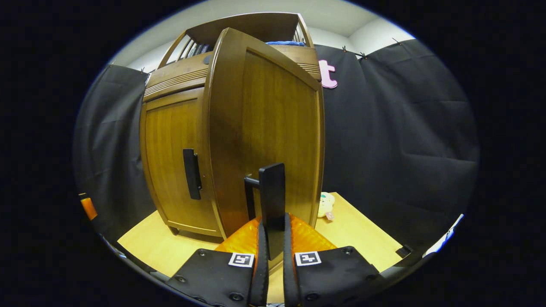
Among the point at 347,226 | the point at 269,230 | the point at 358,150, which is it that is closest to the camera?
the point at 269,230

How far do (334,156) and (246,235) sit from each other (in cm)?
100.0

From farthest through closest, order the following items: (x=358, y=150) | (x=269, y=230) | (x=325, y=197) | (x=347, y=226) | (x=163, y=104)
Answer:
1. (x=358, y=150)
2. (x=325, y=197)
3. (x=347, y=226)
4. (x=163, y=104)
5. (x=269, y=230)

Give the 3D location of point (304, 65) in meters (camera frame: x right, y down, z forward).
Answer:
(0.088, -0.282, 0.304)

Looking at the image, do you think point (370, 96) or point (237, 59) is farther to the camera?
point (370, 96)

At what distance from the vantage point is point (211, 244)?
15.72 inches

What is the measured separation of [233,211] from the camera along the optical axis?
14.5 cm

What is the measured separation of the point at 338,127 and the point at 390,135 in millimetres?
429

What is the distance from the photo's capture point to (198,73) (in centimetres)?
28.4

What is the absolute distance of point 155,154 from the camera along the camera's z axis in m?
0.299

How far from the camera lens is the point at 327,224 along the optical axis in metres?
0.559

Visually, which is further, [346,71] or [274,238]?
[346,71]

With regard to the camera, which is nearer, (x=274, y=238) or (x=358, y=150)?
(x=274, y=238)

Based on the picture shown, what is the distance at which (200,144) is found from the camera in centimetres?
30.6

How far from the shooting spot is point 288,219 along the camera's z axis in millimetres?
124

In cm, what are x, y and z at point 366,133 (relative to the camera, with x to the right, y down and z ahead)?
(75.5, -18.6, 91.7)

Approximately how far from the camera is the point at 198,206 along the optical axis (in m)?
0.334

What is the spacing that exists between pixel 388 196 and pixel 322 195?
56.0cm

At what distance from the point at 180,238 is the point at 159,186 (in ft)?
0.959

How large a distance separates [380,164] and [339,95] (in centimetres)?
69.4

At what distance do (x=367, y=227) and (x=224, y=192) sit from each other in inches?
27.11

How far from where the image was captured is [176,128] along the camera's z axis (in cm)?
29.4

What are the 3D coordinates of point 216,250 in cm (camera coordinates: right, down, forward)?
(-3.9, 7.6, 6.7)
